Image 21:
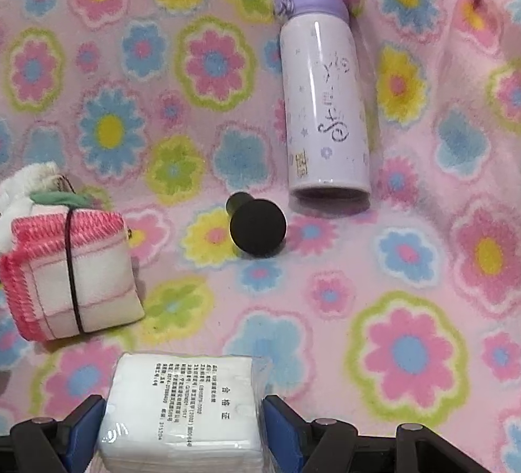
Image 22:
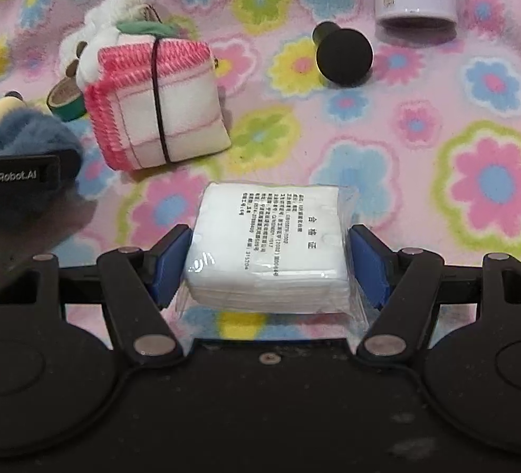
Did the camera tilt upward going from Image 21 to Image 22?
no
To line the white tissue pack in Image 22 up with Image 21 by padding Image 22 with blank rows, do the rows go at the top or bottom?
top
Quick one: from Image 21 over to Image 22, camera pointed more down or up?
down
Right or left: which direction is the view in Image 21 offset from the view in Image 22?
right
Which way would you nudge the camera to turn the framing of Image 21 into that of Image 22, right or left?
left
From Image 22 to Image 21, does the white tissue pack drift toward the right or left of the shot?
left
